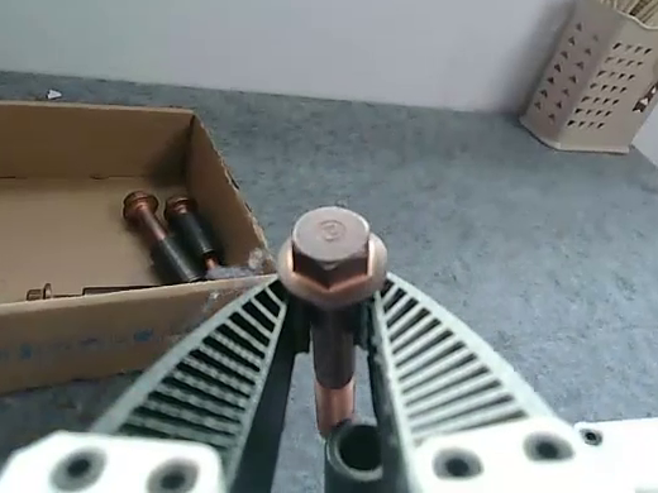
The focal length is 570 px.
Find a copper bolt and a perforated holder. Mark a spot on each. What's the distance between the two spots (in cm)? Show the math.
Copper bolt: pixel (333, 253), depth ≈ 10.7 cm
Perforated holder: pixel (610, 63), depth ≈ 59.0 cm
Offset in the image plane ≈ 30.6 cm
Depth offset = 59.0 - 10.7 = 48.3 cm
Total distance = √(offset in the image plane² + depth offset²) = √(30.6² + 48.3²) = 57.2 cm
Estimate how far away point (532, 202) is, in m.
0.520
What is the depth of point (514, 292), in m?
0.401
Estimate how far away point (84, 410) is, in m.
0.241
